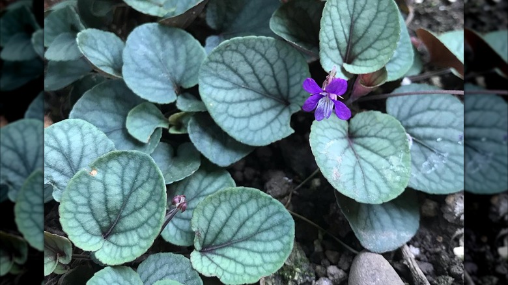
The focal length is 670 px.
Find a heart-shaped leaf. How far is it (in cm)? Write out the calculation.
Pixel: (114, 206)
Edge pixels: (88, 250), (146, 154)
Span in pixels = sqrt((146 - 88)^2 + (250 - 154)^2) = 112 px
Real span: about 3.4 cm
Distance = focal length * real span / span in pixels = 670 * 3.4 / 112 = 20.3 cm
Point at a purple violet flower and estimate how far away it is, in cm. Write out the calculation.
Pixel: (326, 98)
Edge pixels: (303, 86), (350, 110)
Span in pixels = sqrt((350 - 303)^2 + (110 - 86)^2) = 53 px
Real span: about 1.7 cm
Distance = focal length * real span / span in pixels = 670 * 1.7 / 53 = 21.5 cm
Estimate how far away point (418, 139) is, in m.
0.239
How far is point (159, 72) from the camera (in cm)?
24.0
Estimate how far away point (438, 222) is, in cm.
22.4
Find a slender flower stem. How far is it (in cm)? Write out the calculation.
Pixel: (411, 94)
Edge pixels: (357, 100), (463, 91)
Span in pixels = sqrt((463 - 357)^2 + (100 - 91)^2) = 106 px
Real span: about 3.9 cm
Distance = focal length * real span / span in pixels = 670 * 3.9 / 106 = 24.7 cm
